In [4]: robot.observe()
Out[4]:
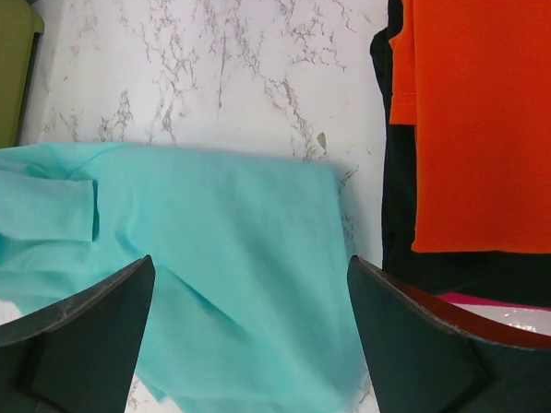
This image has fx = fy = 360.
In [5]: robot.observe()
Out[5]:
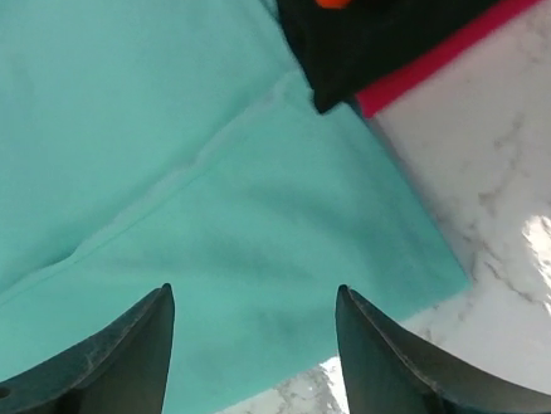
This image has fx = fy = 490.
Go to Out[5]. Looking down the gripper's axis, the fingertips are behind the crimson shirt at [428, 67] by 3.9 inches.
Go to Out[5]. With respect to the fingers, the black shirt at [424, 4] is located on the right.
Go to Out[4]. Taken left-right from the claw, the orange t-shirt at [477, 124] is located 4.5 inches to the right.
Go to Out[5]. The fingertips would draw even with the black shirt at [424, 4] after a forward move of 3.6 inches.
